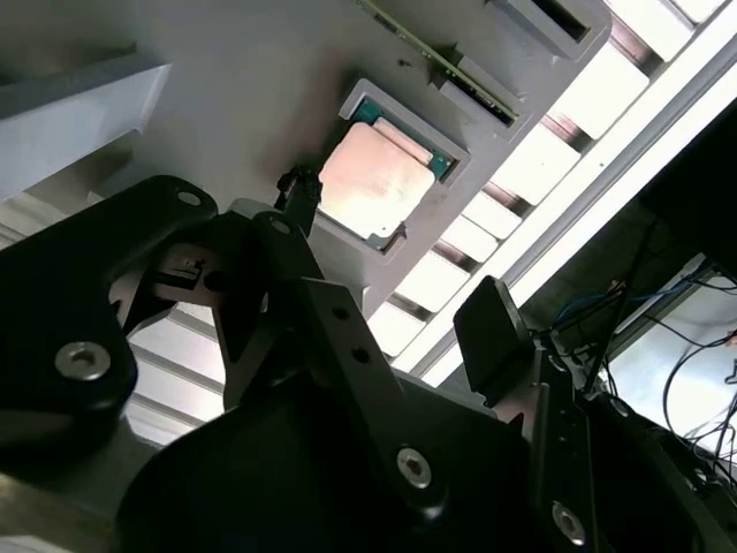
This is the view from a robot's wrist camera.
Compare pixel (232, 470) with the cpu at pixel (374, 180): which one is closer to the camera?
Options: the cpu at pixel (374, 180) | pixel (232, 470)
pixel (232, 470)
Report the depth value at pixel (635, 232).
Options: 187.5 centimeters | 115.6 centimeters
115.6 centimeters
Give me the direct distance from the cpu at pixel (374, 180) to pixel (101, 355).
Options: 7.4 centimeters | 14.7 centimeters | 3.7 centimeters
14.7 centimeters
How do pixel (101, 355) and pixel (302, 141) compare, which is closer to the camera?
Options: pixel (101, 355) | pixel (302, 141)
pixel (101, 355)
